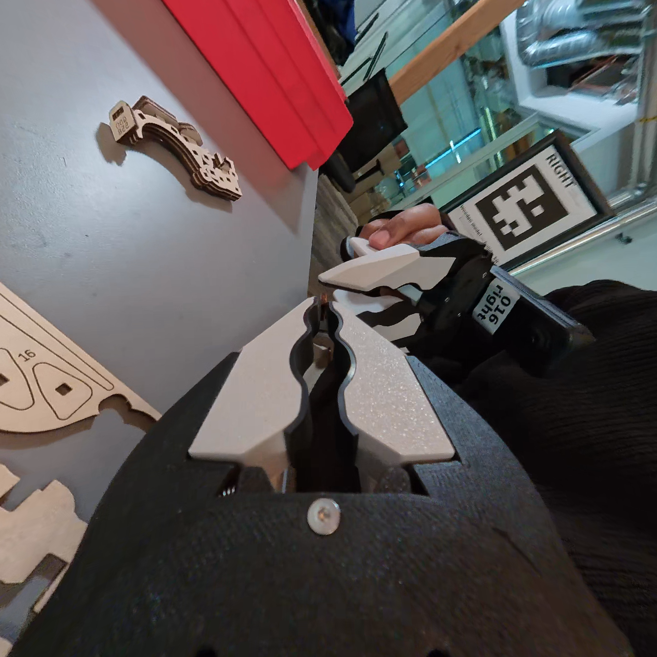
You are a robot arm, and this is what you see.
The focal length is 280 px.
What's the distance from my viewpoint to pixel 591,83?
about 9.1ft
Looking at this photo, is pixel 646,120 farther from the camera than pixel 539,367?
yes
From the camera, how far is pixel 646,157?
about 7.1ft
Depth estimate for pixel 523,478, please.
about 0.2ft
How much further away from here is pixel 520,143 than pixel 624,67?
about 3.9ft
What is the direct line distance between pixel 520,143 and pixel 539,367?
about 15.2ft
